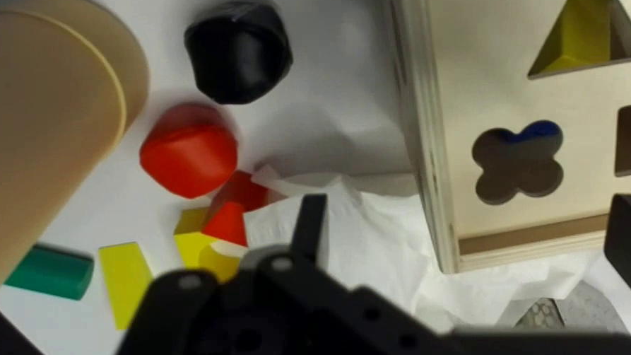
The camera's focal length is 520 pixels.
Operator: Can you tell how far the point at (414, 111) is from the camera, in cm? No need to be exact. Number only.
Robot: 21
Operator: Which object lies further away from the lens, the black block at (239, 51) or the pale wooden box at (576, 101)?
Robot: black block
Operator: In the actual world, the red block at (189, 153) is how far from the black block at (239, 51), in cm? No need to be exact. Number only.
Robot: 7
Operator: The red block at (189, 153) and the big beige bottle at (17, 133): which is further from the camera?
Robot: red block
